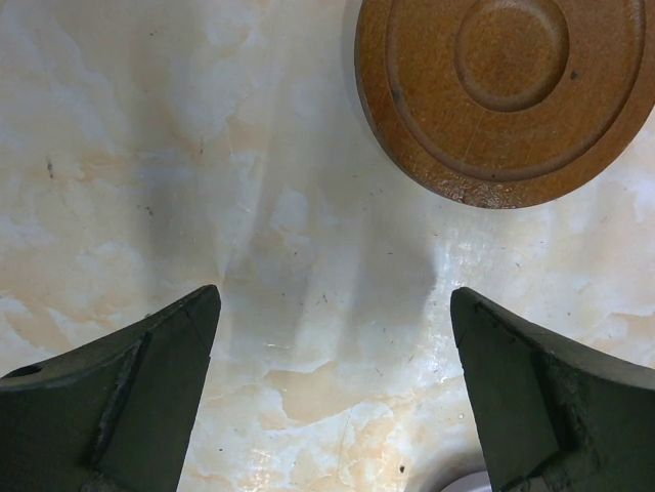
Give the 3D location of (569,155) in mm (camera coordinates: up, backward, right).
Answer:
(33, -145, 86)

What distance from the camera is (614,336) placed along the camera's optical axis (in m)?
0.173

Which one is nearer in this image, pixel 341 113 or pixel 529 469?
pixel 529 469

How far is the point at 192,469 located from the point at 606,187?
213 millimetres

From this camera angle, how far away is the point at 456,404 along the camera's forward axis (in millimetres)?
177

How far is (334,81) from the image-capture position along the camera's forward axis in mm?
143

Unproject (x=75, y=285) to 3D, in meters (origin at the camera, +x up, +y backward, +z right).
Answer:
(-0.015, -0.156, -0.101)

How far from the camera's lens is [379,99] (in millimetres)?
137

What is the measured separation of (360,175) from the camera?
0.152 metres

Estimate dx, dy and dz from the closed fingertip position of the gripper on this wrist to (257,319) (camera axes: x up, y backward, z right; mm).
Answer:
(-10, -14, -32)

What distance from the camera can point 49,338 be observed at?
0.527ft

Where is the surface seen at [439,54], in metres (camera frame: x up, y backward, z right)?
(0.066, -0.136, 0.037)

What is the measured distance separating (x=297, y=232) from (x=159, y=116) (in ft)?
0.214

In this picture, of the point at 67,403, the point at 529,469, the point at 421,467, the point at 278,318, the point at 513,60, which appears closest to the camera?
the point at 67,403

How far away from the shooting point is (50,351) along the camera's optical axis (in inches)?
6.37

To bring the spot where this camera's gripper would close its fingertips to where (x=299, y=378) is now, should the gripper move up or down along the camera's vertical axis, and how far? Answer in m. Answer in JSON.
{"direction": "down", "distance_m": 0.037}

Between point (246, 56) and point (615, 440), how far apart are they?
0.477 ft

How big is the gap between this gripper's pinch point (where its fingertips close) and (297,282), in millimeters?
19

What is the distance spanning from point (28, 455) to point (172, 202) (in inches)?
4.04

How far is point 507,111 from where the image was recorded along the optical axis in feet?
0.467

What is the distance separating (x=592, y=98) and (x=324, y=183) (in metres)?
0.100

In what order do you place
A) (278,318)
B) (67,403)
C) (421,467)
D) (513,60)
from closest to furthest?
(67,403)
(513,60)
(278,318)
(421,467)

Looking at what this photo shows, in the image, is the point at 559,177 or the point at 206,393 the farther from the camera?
the point at 206,393

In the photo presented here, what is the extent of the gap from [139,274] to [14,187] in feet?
0.177

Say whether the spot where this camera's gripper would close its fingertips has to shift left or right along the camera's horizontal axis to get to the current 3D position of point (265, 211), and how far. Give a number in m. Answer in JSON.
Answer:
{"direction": "left", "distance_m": 0.027}

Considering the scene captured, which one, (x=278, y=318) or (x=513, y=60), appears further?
(x=278, y=318)

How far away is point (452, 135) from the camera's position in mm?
142
